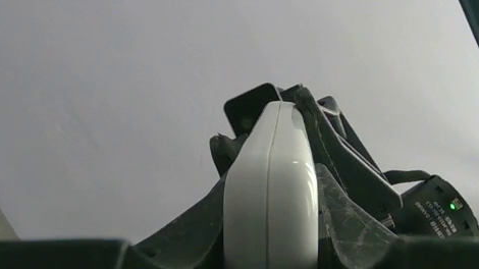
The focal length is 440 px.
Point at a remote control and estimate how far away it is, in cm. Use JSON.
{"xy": [269, 207], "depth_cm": 7.6}
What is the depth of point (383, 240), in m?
0.079
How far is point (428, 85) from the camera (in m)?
0.898
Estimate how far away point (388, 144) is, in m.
0.884
